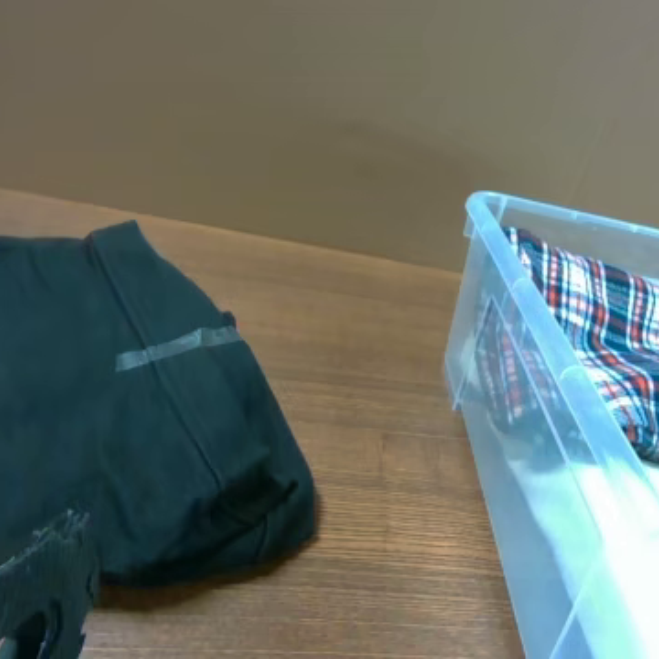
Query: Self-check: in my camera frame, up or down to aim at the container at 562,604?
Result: Down, toward the container at 562,604.
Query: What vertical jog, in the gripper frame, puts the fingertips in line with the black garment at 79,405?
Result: The gripper should go 8.7 cm down.
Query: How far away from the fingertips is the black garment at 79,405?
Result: I estimate 24.3 cm.
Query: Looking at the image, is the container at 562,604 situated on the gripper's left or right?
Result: Right.
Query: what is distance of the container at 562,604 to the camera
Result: Estimated at 23.8 cm.
